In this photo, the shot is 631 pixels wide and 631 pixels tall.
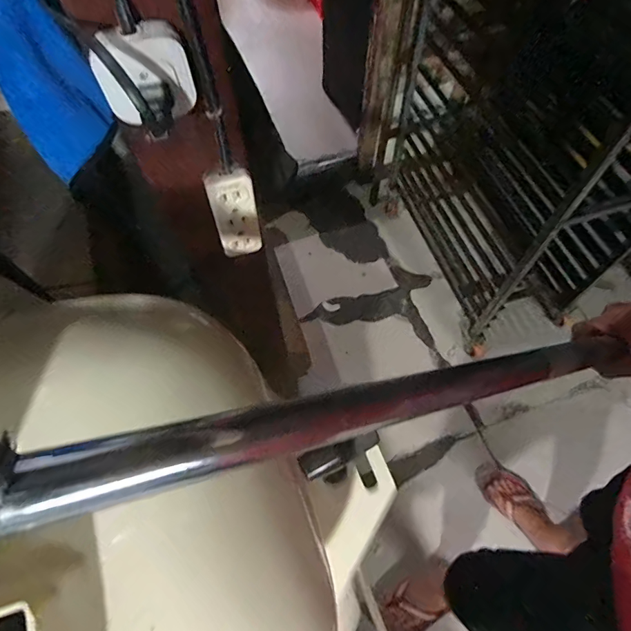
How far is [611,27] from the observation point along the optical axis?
0.840 metres

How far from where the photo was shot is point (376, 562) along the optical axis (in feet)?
3.706

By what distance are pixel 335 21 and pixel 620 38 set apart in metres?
1.097

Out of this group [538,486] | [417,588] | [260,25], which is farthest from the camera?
[260,25]

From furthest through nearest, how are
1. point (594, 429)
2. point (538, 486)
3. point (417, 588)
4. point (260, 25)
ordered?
point (260, 25) → point (594, 429) → point (538, 486) → point (417, 588)

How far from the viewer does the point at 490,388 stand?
0.323m

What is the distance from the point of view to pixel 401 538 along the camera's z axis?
1189 mm

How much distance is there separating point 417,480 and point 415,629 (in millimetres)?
375

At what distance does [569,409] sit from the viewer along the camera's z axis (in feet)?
4.638

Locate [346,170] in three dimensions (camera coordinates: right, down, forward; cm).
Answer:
(12.6, -59.3, 168.1)

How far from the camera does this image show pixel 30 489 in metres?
0.152

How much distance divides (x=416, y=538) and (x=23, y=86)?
1.316 meters

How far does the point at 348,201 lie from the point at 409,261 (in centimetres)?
35.2

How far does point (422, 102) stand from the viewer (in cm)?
131.3

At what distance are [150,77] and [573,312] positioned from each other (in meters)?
1.545

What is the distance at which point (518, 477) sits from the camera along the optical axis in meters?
1.257

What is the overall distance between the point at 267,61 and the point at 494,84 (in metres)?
1.228

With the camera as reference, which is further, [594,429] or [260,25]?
[260,25]

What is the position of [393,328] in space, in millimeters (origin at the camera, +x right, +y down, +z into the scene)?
(284, 49, 1502)

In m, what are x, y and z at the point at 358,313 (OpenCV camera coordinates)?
(0.161, -0.006, 1.530)

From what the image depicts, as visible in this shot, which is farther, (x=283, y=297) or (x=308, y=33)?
(x=308, y=33)

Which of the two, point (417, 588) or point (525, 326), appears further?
point (525, 326)

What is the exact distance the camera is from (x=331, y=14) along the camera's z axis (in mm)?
1596
